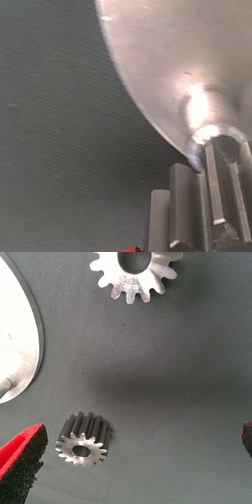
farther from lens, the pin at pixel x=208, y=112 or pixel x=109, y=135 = Pixel x=109, y=135
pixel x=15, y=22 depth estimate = 13cm
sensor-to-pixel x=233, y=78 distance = 12cm
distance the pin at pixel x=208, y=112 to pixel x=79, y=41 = 4cm
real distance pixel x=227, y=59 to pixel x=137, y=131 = 4cm
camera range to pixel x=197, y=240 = 8cm
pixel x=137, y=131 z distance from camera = 14cm
